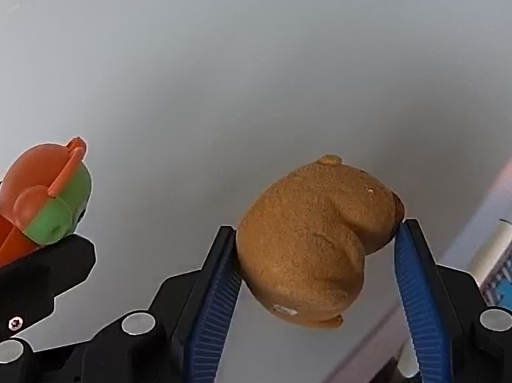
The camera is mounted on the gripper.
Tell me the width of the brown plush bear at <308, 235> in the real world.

The physical width of the brown plush bear at <308, 235> comes out to 3.1 cm.

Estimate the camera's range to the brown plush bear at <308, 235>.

The distance from the camera to the brown plush bear at <308, 235> is 10.2 cm.

